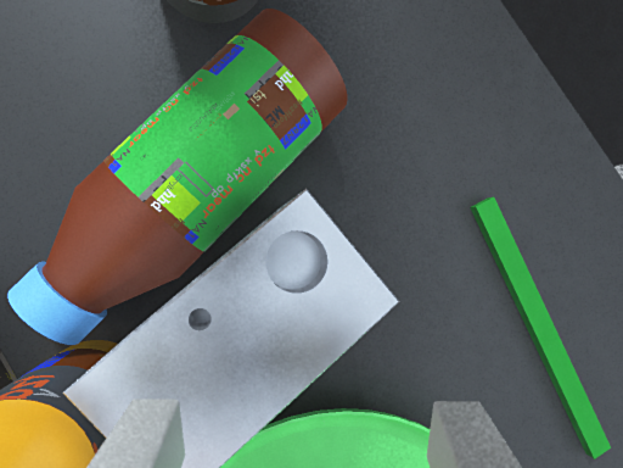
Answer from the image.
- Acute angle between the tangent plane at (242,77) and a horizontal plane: 16°
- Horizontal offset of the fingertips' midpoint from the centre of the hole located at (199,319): 1.1 inches
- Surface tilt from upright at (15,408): 0°
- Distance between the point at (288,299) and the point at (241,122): 2.5 inches
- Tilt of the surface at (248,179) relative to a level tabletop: 50°
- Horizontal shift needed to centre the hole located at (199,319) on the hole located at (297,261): 1.2 inches
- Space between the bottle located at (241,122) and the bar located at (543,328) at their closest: 3.2 inches
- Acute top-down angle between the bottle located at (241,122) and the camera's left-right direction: 46°
